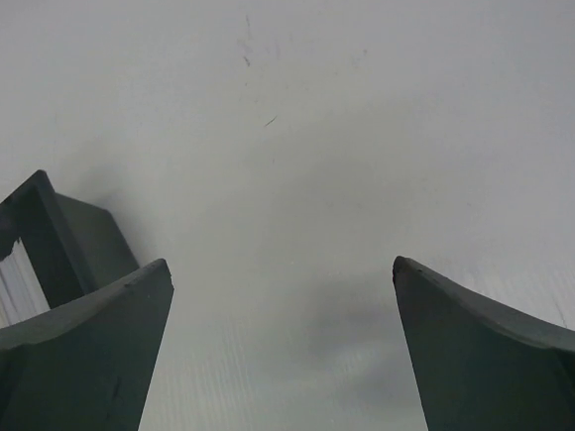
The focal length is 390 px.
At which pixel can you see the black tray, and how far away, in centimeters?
(52,231), 27.7 centimeters

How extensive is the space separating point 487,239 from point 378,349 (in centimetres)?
10.2

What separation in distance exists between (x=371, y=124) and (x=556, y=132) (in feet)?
0.402

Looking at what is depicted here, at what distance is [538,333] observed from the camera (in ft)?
0.253

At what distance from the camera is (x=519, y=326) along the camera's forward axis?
0.082 m

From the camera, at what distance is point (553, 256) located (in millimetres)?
238

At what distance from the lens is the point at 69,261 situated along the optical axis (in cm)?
25.7

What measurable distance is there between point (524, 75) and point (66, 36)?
1.495 feet

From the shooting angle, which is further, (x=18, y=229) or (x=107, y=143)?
(x=107, y=143)

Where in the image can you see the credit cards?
(4, 286)

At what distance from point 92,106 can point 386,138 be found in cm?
29.5

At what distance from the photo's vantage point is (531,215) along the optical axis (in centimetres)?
24.7

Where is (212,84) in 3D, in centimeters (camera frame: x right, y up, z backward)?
(-6.8, 11.8, -35.1)

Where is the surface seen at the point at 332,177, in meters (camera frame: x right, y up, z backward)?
(0.034, 0.028, -0.294)

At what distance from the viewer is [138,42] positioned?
1.295 feet

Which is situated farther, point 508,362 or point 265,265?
point 265,265

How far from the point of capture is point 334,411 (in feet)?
0.829

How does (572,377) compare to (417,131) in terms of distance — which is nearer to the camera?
(572,377)

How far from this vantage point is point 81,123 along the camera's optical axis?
390 millimetres
